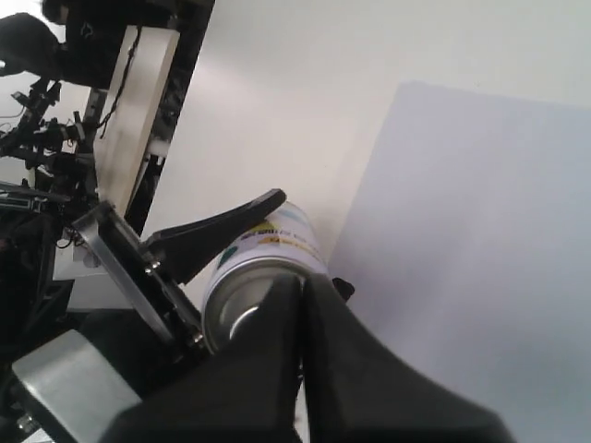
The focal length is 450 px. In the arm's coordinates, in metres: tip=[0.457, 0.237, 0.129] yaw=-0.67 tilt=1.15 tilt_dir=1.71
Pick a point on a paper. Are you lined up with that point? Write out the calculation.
Paper: at (480, 240)
Going straight down, the gripper lands at: (587, 344)
Offset right in the picture ≈ -0.046 m
Offset up in the picture ≈ 0.054 m
Picture right, in the arm's axes = (cos(yaw), sin(yaw)) = (cos(-0.67), sin(-0.67)) = (0.784, -0.621)
Picture up, in the arm's axes = (-sin(yaw), cos(yaw)) = (0.621, 0.784)
Move = offset right × picture right + offset up × picture up = -0.046 × (0.784, -0.621) + 0.054 × (0.621, 0.784) = (-0.003, 0.071) m
Goal = tip + move = (0.457, 0.237) + (-0.003, 0.071) = (0.454, 0.308) m
Distance to move = √((-0.003)² + 0.071²) = 0.071 m
Lined up (within 0.02 m)? 0.071 ≥ 0.02, so no
